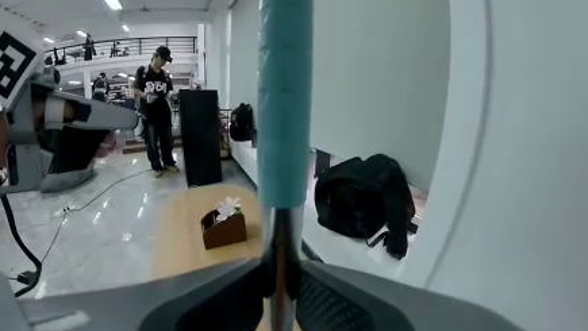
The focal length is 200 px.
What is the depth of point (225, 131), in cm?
304.8
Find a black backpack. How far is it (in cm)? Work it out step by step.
Position in the image: (361, 196)
Endpoints: (353, 236), (387, 156)
Size in pixels = sqrt((387 - 353)^2 + (236 - 156)^2) = 87 px
Physical size: about 34.4 cm
Depth = focal length * physical size / size in pixels = 200 * 34.4 / 87 = 79.1 cm
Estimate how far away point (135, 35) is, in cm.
483.4
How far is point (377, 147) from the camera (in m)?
0.907
